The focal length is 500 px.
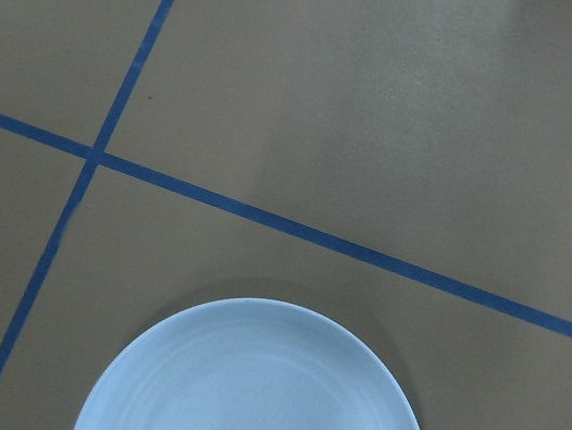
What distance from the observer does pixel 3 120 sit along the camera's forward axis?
15.49 inches

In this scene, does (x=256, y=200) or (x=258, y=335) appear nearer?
(x=258, y=335)

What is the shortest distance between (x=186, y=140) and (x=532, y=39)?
0.274m

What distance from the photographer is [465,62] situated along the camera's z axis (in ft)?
1.230

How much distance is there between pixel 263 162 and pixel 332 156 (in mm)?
51

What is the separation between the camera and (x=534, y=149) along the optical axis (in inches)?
14.22

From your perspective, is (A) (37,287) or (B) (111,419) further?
(A) (37,287)

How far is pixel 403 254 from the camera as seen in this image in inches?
14.09

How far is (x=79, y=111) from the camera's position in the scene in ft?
1.279

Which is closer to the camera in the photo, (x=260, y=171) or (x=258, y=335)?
(x=258, y=335)

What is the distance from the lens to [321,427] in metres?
0.341

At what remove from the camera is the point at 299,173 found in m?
0.371

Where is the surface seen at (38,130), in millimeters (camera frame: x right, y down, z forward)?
(-189, -65, 390)

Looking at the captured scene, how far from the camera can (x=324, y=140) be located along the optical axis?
373 mm

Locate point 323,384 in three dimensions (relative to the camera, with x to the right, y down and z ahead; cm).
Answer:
(2.6, 11.5, 34.3)

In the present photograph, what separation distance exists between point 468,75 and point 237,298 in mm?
237

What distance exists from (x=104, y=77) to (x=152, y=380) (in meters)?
0.228

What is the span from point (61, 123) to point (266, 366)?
0.239 m

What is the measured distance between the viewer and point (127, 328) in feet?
1.194

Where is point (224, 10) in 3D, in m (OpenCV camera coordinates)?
(-0.048, -0.162, 0.395)

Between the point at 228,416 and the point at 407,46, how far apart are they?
299 millimetres
